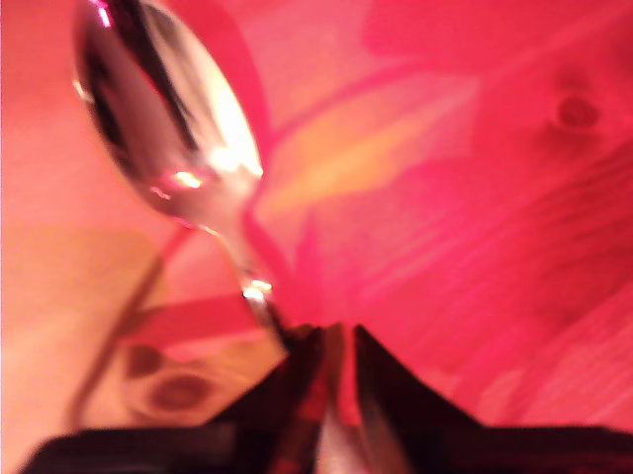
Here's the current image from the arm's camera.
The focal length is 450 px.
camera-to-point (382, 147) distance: 150 millimeters
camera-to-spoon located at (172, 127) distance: 121 millimeters
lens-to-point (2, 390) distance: 130 millimeters
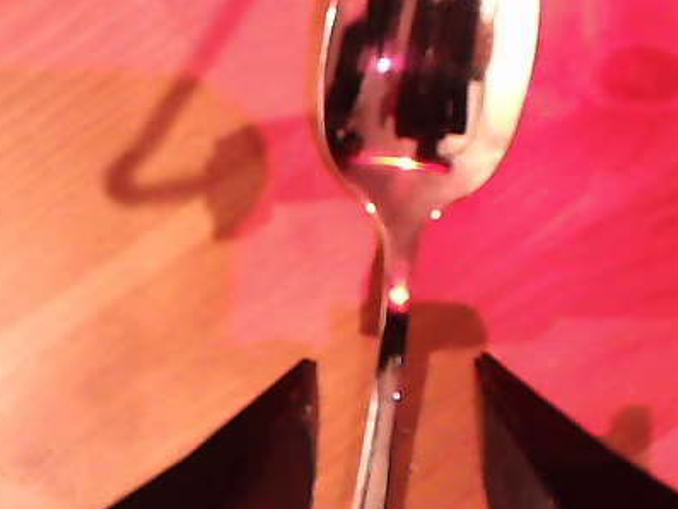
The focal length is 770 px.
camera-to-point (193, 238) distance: 152 millimeters
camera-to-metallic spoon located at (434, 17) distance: 125 millimeters
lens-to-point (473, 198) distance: 151 millimeters
